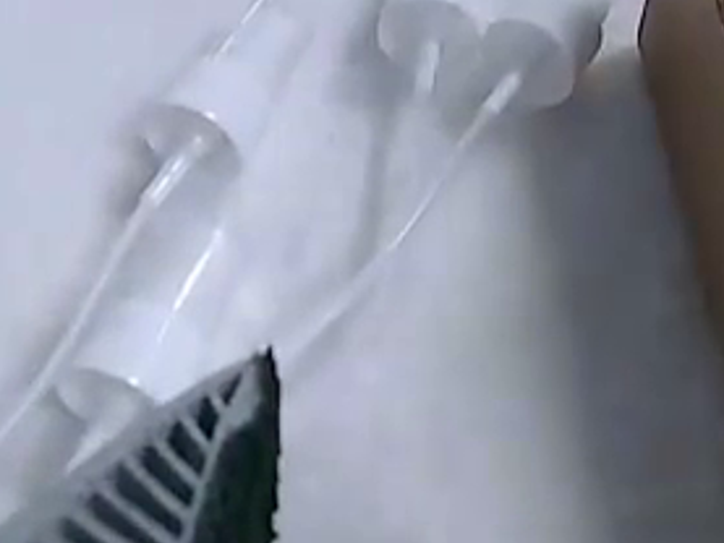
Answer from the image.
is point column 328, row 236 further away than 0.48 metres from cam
No

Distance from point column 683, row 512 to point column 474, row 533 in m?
~0.037 metres

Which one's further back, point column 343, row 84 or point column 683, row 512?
Point column 343, row 84

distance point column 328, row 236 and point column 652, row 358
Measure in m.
~0.069 metres

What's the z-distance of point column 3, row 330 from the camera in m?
~0.233 metres

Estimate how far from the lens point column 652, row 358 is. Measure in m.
~0.229 metres

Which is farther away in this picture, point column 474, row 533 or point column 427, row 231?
Point column 427, row 231

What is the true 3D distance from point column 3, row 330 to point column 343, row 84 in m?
~0.093 metres

